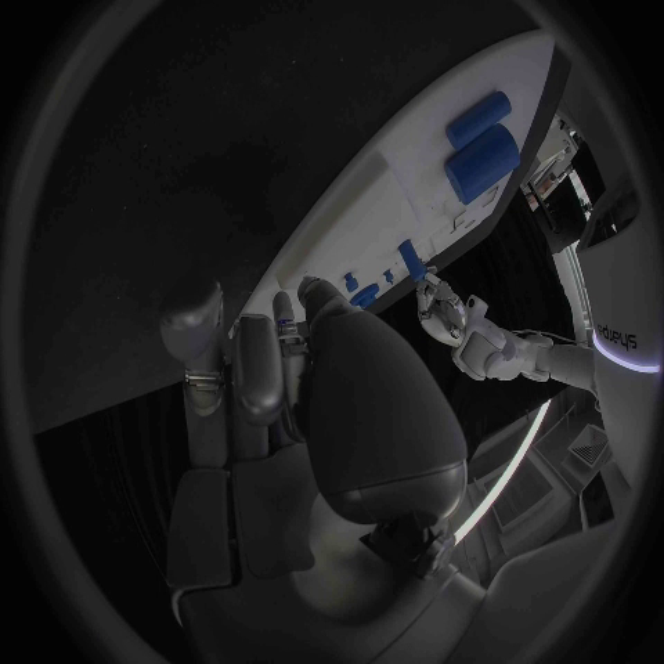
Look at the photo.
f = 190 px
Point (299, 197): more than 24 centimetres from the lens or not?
No
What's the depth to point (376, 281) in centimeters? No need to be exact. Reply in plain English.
33 centimetres.
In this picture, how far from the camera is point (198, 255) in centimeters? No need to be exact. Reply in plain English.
Somewhere near 9 centimetres.
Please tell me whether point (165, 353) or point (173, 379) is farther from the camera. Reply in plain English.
Probably point (173, 379).
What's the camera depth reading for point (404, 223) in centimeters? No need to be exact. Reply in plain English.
15 centimetres or so.
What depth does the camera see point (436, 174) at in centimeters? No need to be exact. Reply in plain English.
The depth is 12 centimetres.
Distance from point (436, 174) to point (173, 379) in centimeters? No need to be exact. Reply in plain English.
38 centimetres
